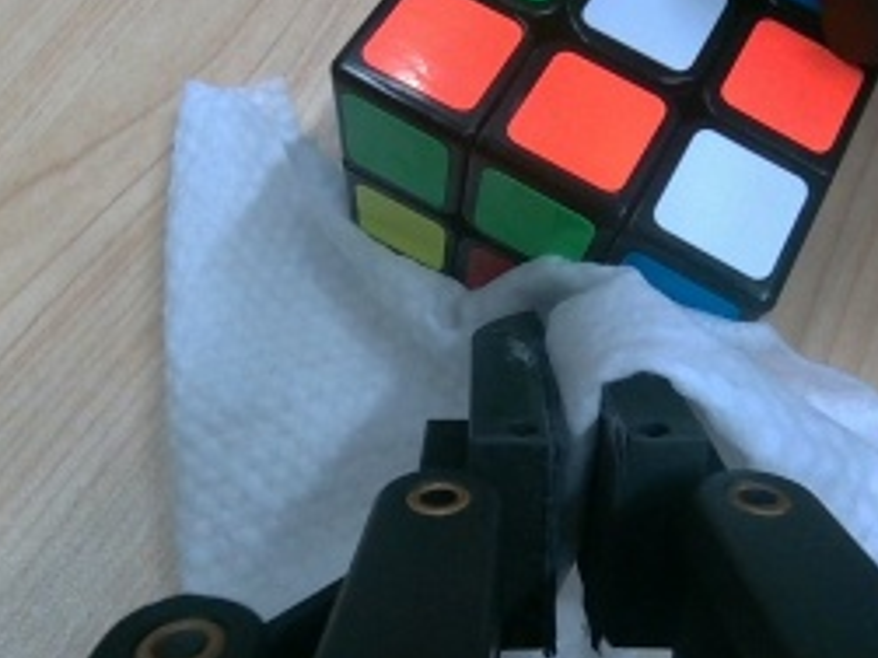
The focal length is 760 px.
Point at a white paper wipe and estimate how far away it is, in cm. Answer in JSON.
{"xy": [316, 327], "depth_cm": 12.4}
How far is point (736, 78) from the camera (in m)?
0.088
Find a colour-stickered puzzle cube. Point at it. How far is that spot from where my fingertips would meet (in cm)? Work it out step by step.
Where the fingertips would meet: at (547, 404), depth ≈ 11.4 cm
Colour-stickered puzzle cube: at (599, 99), depth ≈ 8.6 cm
Ahead = object depth − fingertip depth = 8.6 − 11.4 = -2.8 cm
Right of the fingertips ≈ 0.4 cm
Down from the fingertips ≈ -3.6 cm
Distance = √(ahead² + right² + down²) = √((-2.8)² + 0.4² + (-3.6)²) = 4.6 cm
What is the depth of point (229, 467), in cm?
11.3
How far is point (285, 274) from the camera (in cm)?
12.6
